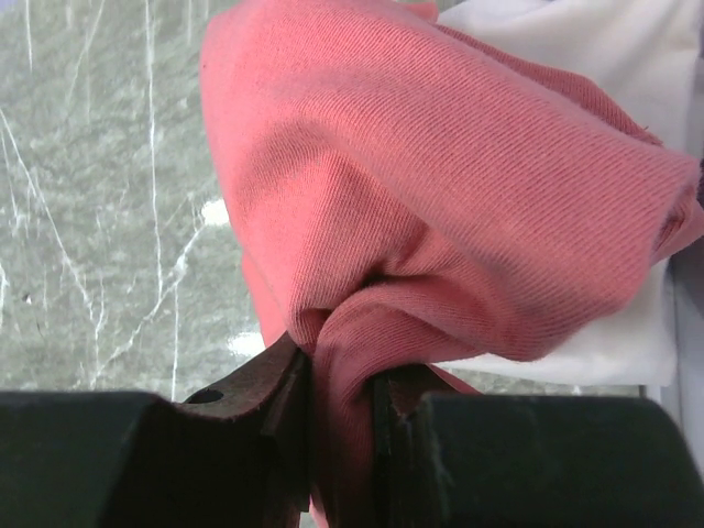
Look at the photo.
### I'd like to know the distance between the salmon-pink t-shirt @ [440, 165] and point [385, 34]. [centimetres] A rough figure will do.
approximately 3 centimetres

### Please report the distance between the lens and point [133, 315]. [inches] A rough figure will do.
approximately 17 inches

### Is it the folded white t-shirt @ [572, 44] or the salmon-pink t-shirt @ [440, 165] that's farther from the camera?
the folded white t-shirt

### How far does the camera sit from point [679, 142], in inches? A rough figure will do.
approximately 7 inches

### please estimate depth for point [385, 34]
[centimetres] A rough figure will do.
approximately 9 centimetres

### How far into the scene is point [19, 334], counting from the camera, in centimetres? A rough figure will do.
approximately 51 centimetres

